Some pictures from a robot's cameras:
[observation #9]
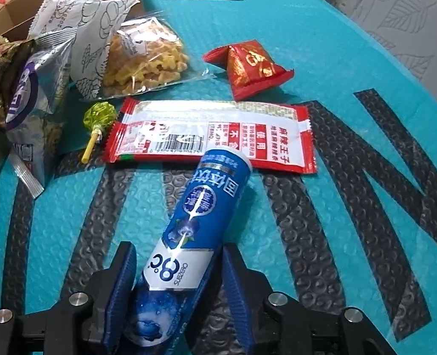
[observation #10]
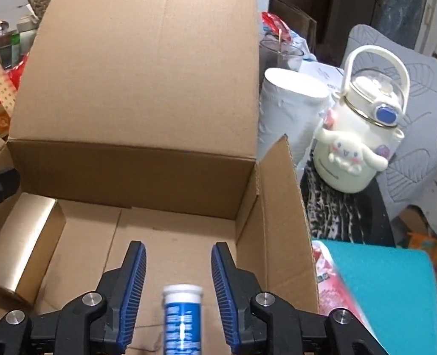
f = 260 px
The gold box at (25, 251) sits 7 inches from the camera.
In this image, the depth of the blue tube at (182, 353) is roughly 6 inches.
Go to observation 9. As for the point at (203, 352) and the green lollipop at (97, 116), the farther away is the green lollipop at (97, 116).
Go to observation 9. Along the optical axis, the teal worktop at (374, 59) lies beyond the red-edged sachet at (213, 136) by 2 inches.
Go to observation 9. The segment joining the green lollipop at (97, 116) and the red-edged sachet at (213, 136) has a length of 3 inches.
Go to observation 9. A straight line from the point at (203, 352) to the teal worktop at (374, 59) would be 11 inches long.
